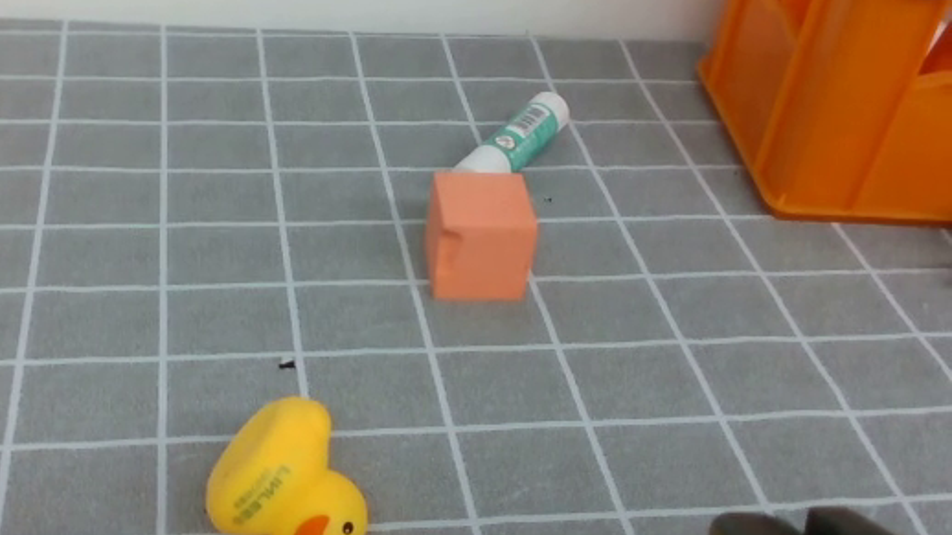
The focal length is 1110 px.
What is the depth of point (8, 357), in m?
0.398
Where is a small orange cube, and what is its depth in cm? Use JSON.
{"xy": [484, 228], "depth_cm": 42.1}
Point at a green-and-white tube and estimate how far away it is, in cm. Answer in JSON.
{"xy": [533, 127], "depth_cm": 51.8}
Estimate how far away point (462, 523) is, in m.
0.357
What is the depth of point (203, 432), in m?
0.377
